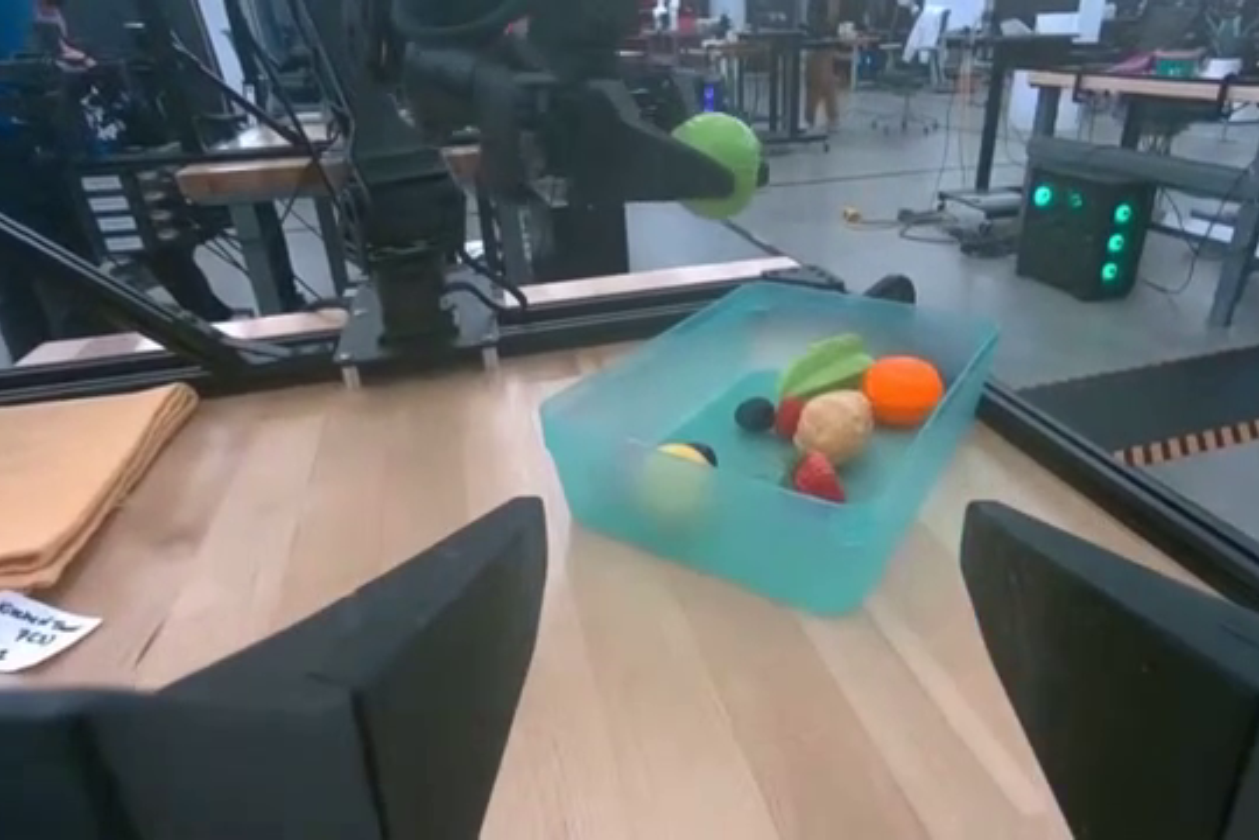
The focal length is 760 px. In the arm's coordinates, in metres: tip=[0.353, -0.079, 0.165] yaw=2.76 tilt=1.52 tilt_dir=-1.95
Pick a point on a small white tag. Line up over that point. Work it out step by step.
Small white tag: at (19, 631)
Where the gripper would land: below the picture
Gap right in the picture ≈ -0.328 m
Gap up in the picture ≈ 0.182 m
Picture right, in the arm's axes = (cos(yaw), sin(yaw)) = (cos(2.76), sin(2.76)) = (-0.928, 0.372)
Picture up, in the arm's axes = (-sin(yaw), cos(yaw)) = (-0.372, -0.928)
Move = gap right × picture right + gap up × picture up = -0.328 × (-0.928, 0.372) + 0.182 × (-0.372, -0.928) = (0.237, -0.291) m
Goal = tip + move = (0.353, -0.079) + (0.237, -0.291) = (0.590, -0.370) m
Distance to move = √(0.237² + (-0.291)²) = 0.375 m
Lined up to begin with (within 0.02 m)? 0.375 ≥ 0.02, so no
